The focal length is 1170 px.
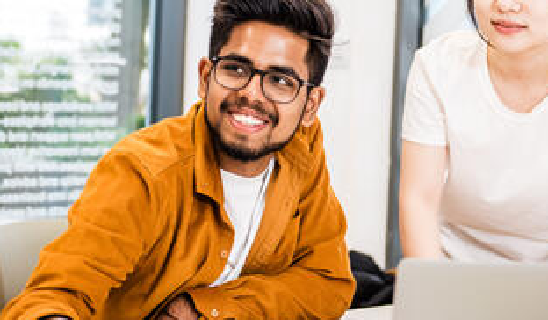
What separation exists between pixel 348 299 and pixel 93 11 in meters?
2.77

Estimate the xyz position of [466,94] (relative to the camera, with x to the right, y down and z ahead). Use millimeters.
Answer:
(374, -128, 2288)

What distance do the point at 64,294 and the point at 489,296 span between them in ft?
2.54

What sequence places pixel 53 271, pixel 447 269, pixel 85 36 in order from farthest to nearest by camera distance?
pixel 85 36 > pixel 53 271 > pixel 447 269

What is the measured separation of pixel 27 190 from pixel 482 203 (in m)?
2.64

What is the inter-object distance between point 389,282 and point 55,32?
7.41 feet

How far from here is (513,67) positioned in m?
2.29

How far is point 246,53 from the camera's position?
6.89 feet

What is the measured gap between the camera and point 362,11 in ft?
15.4

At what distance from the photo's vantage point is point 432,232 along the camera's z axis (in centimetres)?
224

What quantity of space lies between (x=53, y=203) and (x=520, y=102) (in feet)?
8.91

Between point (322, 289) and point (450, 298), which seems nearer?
point (450, 298)

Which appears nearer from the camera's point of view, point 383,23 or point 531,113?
point 531,113

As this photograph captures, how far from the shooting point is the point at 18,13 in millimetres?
4479

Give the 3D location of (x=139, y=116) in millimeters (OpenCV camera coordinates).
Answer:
(-566, -181, 4925)

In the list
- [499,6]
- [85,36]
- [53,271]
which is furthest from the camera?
[85,36]

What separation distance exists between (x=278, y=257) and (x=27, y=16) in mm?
2576

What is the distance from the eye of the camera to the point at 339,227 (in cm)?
233

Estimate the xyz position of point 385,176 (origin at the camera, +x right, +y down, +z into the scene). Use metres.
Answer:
(0.46, 0.07, 4.80)

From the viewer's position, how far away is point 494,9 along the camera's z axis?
2.20m

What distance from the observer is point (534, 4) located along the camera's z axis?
2.18 metres

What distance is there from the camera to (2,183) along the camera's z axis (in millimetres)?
4478
